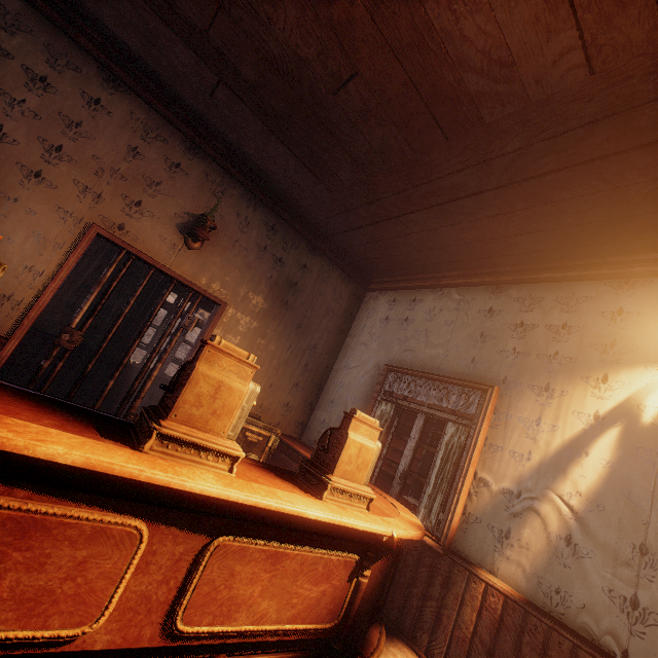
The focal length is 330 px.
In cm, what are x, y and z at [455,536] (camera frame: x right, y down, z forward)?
(118, 192, 305)

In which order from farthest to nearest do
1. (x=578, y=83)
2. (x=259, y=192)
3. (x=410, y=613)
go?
(x=259, y=192)
(x=410, y=613)
(x=578, y=83)

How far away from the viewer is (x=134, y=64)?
11.6 ft

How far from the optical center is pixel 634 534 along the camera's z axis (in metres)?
2.28

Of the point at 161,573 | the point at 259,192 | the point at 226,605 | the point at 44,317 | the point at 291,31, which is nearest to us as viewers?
the point at 161,573

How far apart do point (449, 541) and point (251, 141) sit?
469 cm

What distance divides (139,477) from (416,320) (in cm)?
405

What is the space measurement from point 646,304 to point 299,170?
372 centimetres

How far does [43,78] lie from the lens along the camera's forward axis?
3221mm

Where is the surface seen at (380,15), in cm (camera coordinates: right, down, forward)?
(35, -208, 219)

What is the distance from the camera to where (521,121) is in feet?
7.92

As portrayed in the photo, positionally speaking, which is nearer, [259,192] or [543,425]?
[543,425]

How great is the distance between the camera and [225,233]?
436 cm

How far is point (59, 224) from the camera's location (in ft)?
11.0

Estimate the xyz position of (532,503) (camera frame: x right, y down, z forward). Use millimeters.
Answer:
(1708, 1466, 2768)

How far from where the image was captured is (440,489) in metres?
3.29

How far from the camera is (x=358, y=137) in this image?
3162mm

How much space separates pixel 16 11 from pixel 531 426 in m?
6.17

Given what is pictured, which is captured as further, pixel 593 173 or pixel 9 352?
pixel 9 352

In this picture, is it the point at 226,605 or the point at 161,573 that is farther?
the point at 226,605

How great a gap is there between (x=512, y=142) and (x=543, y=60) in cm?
59

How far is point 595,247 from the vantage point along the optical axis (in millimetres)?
3152

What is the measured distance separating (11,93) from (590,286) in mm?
5871
